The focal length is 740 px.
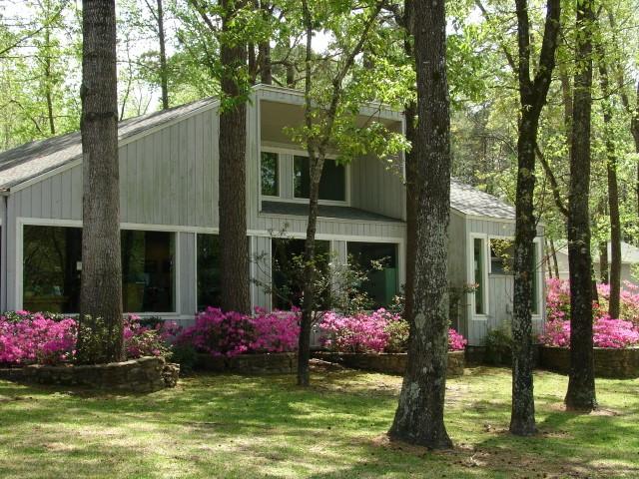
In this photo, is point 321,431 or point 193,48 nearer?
point 321,431

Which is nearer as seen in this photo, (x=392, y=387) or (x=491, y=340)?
(x=392, y=387)

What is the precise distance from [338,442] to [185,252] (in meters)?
7.59

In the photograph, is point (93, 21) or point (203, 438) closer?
point (203, 438)

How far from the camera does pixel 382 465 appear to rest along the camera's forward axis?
23.7 ft

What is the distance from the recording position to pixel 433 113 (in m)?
8.21

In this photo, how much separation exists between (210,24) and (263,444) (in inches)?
469

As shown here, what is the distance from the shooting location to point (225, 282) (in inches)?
575

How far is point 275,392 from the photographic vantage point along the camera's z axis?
1179cm

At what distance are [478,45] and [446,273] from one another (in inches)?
296

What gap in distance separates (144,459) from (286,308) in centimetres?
982

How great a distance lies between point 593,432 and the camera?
10.3m

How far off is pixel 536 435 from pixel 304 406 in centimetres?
324

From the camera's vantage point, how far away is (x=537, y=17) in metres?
13.1

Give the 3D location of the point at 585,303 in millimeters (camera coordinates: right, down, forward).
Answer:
(4372, 1058, 12172)

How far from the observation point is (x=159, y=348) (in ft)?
39.2

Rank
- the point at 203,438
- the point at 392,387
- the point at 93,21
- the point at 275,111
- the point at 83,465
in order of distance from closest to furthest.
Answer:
the point at 83,465 → the point at 203,438 → the point at 93,21 → the point at 392,387 → the point at 275,111

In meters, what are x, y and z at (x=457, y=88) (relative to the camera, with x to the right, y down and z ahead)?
(2.27, -2.48, 12.16)

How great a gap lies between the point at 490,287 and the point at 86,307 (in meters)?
10.8

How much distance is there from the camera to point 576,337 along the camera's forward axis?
40.0 ft

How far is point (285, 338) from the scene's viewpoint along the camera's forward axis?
565 inches

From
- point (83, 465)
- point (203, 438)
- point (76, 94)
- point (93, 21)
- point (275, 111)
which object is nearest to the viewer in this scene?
point (83, 465)

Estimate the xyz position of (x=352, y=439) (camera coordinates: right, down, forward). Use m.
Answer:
(0.39, 2.31, 8.55)
